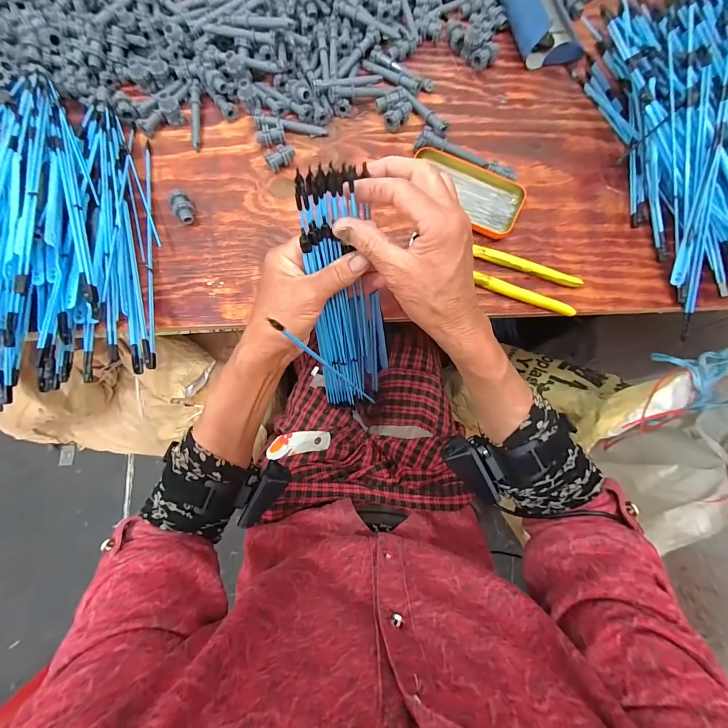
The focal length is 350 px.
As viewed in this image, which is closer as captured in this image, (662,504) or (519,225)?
(519,225)

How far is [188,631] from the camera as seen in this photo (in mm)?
243

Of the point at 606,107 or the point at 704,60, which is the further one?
the point at 606,107

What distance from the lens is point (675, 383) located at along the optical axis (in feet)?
1.712

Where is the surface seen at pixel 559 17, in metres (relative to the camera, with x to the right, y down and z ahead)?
(0.288, -0.514, 0.517)

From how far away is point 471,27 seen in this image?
47.9cm

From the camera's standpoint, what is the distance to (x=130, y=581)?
10.04 inches

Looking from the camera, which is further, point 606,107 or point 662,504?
point 662,504

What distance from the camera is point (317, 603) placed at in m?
0.296

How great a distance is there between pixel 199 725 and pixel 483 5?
0.817 metres

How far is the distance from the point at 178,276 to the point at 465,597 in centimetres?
45.3

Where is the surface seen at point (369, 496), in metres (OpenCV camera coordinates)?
(0.008, 0.189, 0.514)

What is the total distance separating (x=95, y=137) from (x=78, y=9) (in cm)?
22.7

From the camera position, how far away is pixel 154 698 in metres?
0.192

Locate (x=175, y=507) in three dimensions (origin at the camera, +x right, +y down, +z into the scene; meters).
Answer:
(-0.170, 0.128, 0.317)

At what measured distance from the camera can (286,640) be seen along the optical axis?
0.255m

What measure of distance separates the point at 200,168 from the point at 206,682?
0.526 meters

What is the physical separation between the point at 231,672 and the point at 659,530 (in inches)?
21.25

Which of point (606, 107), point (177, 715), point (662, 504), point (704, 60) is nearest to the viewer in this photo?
point (177, 715)

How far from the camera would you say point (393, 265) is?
25.8cm

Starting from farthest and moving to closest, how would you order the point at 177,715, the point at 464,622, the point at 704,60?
the point at 704,60 → the point at 464,622 → the point at 177,715

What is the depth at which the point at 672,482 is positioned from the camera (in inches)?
21.68

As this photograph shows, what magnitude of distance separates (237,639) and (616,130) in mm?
697
